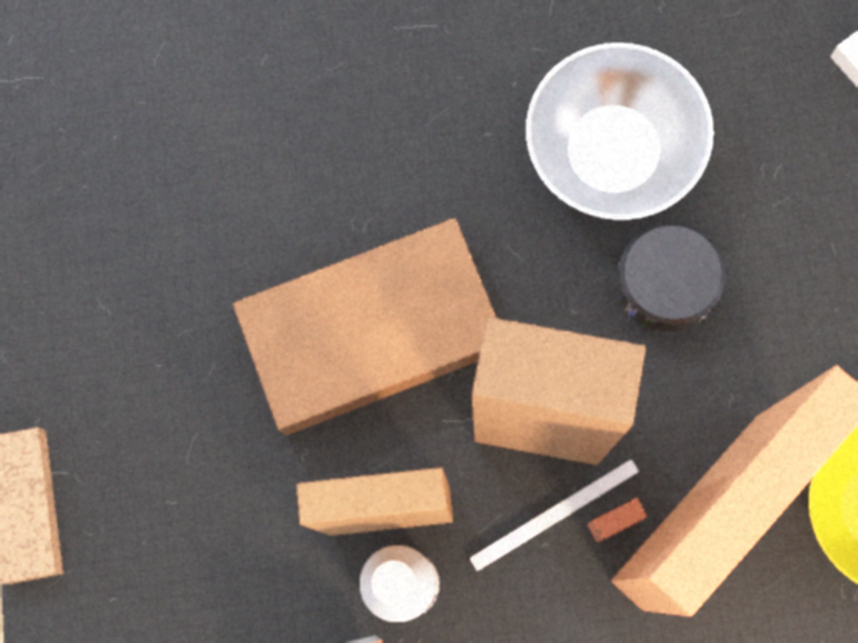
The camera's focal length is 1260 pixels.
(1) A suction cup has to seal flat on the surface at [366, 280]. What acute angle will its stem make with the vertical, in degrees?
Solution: About 0°
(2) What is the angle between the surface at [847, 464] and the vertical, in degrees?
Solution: About 50°
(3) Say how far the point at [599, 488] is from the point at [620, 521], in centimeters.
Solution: About 6 cm
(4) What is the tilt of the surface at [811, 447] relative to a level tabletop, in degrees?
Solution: About 0°
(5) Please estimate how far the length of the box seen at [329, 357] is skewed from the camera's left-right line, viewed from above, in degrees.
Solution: About 21°
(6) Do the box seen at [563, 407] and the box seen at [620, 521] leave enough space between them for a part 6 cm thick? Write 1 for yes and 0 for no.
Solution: 0
